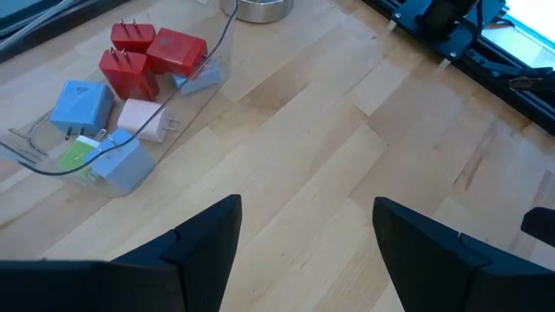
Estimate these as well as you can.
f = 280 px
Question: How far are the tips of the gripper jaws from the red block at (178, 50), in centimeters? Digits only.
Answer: 28.8

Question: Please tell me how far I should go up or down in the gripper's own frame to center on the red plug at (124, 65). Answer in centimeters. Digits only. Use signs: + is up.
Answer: 4.7

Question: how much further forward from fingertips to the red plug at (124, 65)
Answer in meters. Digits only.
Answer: 0.225

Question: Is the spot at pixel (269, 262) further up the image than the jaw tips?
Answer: no

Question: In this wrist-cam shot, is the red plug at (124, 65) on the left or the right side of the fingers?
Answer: left

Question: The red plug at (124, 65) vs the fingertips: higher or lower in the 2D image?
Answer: higher

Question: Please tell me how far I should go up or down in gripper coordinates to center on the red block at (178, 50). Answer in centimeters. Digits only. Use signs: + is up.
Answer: 6.3

